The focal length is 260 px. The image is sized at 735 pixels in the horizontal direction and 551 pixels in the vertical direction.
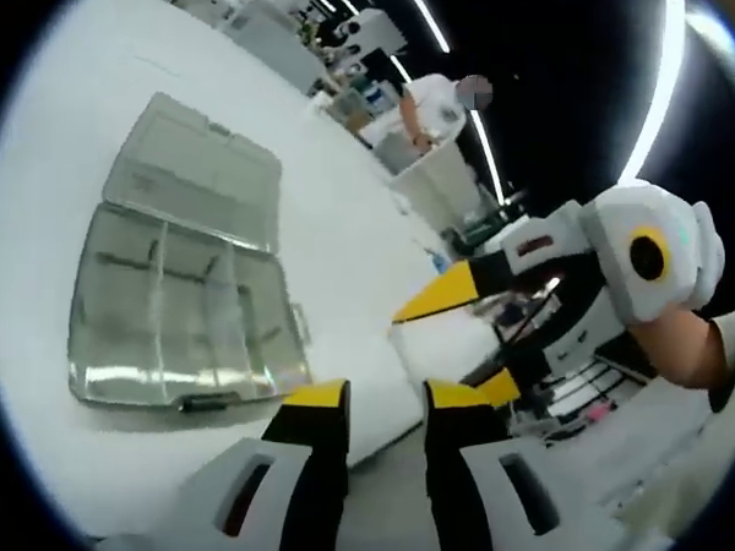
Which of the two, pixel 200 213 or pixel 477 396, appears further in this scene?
pixel 200 213

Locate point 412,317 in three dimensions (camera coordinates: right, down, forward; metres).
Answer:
(0.024, 0.023, 0.137)

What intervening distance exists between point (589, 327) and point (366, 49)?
4.21 metres

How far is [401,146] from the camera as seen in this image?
143.9cm

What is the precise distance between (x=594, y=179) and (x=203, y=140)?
3.99 m

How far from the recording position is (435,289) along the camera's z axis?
13.2 cm

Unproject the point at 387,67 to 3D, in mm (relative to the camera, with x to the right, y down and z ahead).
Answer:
(260, -3110, 2984)

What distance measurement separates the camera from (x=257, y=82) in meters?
0.55

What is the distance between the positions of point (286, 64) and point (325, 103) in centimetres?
31.9

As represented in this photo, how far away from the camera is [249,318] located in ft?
0.69

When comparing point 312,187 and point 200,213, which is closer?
point 200,213

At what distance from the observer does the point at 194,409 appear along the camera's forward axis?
0.332ft

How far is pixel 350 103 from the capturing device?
2.48m

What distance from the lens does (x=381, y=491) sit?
0.19 metres

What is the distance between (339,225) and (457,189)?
3.727ft

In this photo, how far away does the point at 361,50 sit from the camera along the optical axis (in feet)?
8.91

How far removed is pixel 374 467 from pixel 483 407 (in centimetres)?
21.2

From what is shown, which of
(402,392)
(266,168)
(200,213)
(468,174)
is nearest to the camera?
(200,213)

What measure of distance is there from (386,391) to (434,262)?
783mm

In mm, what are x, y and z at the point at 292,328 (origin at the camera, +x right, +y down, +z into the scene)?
(-58, 41, 192)

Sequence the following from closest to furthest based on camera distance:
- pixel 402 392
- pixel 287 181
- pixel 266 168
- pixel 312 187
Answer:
1. pixel 266 168
2. pixel 402 392
3. pixel 287 181
4. pixel 312 187

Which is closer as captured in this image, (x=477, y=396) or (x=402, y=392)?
(x=477, y=396)

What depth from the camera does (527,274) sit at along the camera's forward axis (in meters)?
0.12
